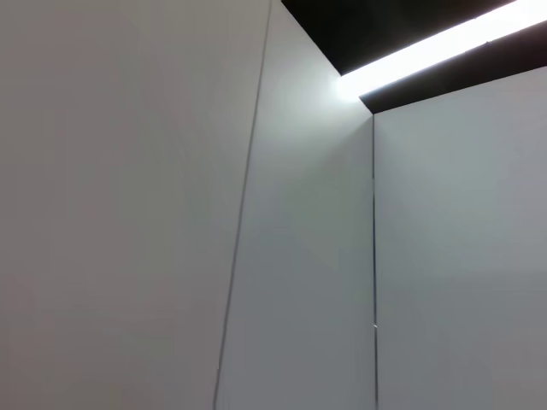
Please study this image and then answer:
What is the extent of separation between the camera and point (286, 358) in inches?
29.56

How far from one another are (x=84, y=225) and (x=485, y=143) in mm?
873

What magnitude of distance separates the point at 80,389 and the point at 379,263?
0.793 meters

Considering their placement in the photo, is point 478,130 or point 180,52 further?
point 478,130

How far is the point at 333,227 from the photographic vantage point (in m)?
0.978

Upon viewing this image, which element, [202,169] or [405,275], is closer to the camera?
[202,169]

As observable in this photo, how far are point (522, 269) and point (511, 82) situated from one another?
41.1cm

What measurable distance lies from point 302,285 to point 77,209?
1.427 ft

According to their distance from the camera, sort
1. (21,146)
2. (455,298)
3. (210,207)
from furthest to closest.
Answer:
(455,298), (210,207), (21,146)

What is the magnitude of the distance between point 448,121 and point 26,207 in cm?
95.9

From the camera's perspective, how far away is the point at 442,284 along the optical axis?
3.373 feet

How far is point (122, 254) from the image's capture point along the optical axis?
521mm

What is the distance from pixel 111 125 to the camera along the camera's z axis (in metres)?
0.539

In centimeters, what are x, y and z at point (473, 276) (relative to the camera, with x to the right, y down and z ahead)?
(39.0, 13.1, 99.3)

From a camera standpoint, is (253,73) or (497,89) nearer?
(253,73)

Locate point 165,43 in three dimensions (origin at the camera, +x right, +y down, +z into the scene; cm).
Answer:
(-12.4, -19.9, 63.6)

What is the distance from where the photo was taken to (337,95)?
1.112 meters

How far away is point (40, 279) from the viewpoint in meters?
0.441

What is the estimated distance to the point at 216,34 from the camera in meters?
0.739

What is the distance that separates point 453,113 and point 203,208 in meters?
0.745

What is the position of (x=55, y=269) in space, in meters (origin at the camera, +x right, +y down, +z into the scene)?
(-0.183, 0.054, 0.455)

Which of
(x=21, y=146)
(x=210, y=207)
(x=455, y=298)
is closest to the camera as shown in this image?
(x=21, y=146)

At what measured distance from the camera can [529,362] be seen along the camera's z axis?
87.5 cm
